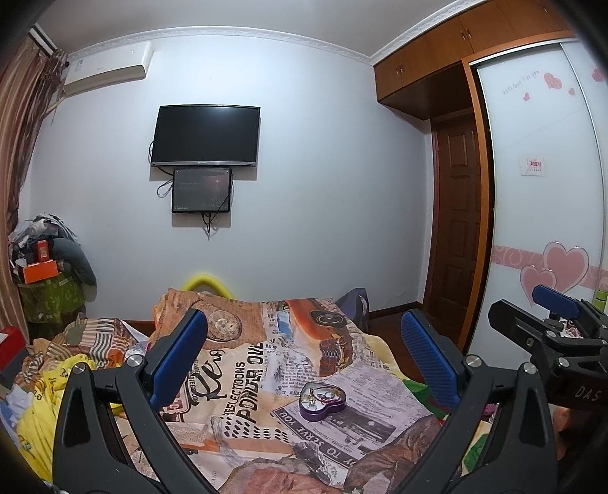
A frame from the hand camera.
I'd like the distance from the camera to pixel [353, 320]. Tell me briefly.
Somewhere near 1.61 metres.
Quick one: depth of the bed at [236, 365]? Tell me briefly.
0.52 metres.
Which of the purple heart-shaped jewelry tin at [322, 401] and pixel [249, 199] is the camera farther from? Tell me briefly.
Farther: pixel [249, 199]
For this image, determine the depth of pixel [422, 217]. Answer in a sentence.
Pixel [422, 217] sits about 2.16 metres away.
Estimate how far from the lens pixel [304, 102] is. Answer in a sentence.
I'd estimate 1.58 metres.
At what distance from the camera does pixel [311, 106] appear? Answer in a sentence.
The camera is 1.61 metres from pixel [311, 106].
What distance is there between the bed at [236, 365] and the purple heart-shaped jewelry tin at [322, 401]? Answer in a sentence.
I'd say 0.24 metres.
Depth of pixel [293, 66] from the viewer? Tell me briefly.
1.50 metres.
